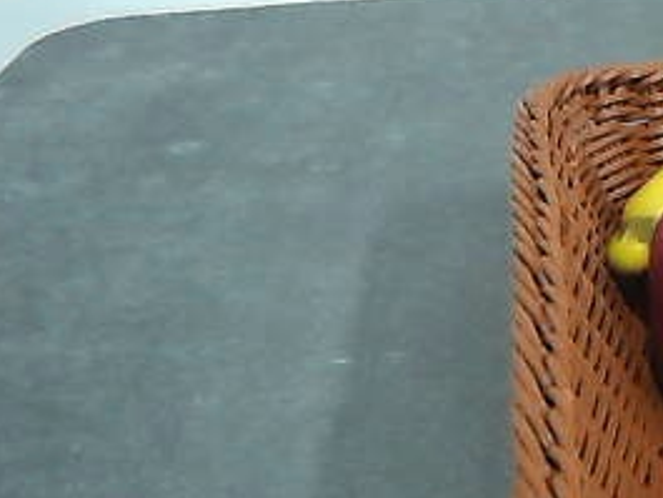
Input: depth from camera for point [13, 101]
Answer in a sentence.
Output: Along the camera's viewing axis, point [13, 101] is 64.7 centimetres out.
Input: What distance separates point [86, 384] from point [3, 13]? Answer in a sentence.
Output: In the real scene, point [86, 384] and point [3, 13] are separated by 42.7 centimetres, point to point.
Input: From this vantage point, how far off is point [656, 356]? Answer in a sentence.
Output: The camera sees point [656, 356] at a depth of 30.1 centimetres.
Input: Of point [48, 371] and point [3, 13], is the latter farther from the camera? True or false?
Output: True.
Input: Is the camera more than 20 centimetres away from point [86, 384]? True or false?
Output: True.
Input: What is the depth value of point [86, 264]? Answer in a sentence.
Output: From the viewpoint of this photo, point [86, 264] is 45.6 centimetres away.
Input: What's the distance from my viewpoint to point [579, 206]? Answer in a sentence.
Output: In this image, the depth of point [579, 206] is roughly 33.9 centimetres.
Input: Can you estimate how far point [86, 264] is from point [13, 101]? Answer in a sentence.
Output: Taking depth into account, point [13, 101] and point [86, 264] are 22.1 centimetres apart.
